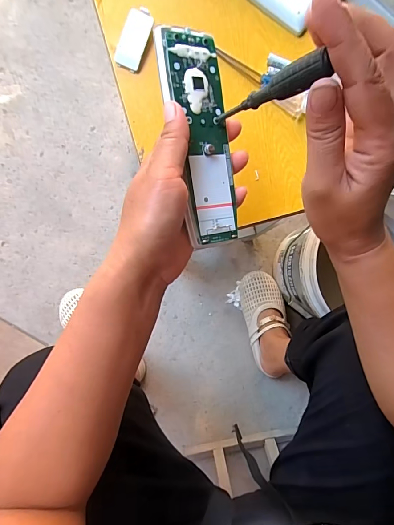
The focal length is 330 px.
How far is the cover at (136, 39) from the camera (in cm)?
35.6
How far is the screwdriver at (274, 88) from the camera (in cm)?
21.4
